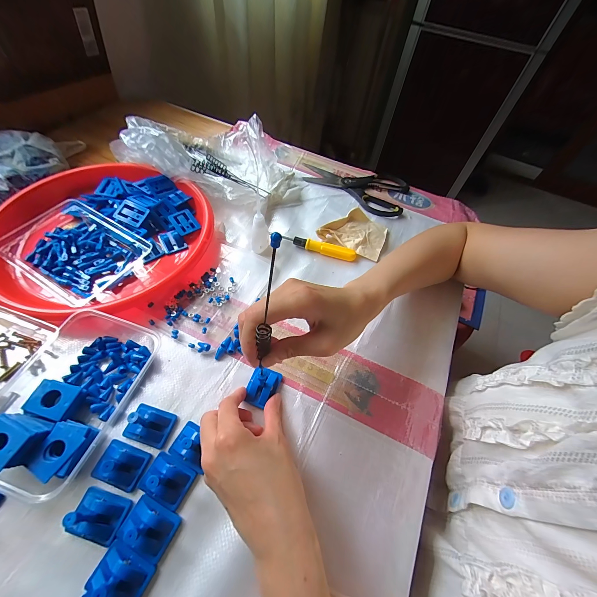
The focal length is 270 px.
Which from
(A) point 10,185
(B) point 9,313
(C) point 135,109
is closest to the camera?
(B) point 9,313

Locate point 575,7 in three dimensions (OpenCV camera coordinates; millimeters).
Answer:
(1330, -1397, 1314)

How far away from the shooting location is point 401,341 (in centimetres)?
37.1

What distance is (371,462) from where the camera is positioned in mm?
285

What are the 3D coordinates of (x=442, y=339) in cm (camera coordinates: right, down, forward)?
(19.8, 5.6, 37.6)

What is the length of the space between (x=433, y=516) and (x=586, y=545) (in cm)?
17.5

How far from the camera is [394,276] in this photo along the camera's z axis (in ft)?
1.003

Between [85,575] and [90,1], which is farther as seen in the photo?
[90,1]

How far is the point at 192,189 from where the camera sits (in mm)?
464

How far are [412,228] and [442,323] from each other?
0.661ft

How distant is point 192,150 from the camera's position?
1.813 feet

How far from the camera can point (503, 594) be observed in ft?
0.669

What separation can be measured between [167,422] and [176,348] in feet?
0.286

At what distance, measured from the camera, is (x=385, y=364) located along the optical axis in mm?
349

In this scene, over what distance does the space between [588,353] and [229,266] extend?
0.398m

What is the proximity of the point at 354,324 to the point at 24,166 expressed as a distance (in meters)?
0.589

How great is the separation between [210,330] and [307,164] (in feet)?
1.373

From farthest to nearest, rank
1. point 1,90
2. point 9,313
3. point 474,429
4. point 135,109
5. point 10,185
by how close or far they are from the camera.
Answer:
1. point 135,109
2. point 1,90
3. point 10,185
4. point 9,313
5. point 474,429

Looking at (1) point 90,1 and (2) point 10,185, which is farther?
(1) point 90,1

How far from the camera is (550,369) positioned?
245 mm

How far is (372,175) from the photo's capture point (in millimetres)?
566

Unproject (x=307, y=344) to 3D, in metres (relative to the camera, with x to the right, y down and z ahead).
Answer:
(0.008, 0.040, 0.240)
